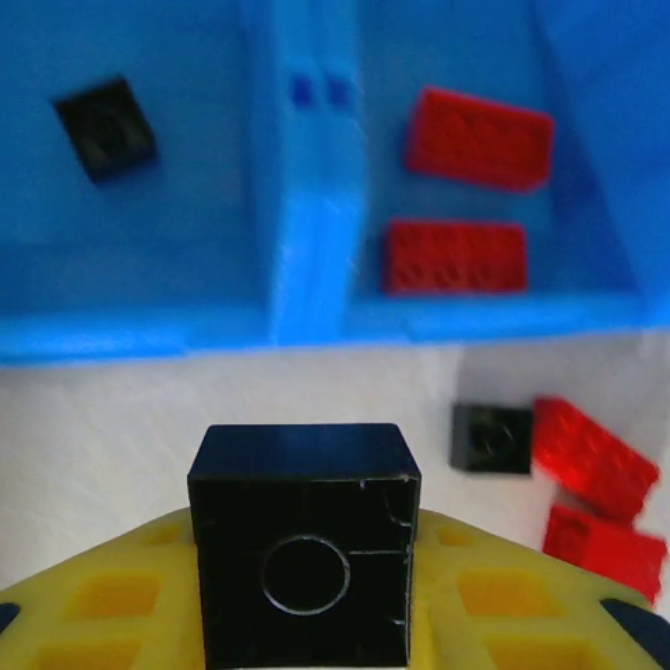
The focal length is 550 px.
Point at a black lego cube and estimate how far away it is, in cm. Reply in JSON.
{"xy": [304, 510], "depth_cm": 7.5}
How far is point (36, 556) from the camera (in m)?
0.230
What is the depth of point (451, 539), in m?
0.078
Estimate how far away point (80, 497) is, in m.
0.235
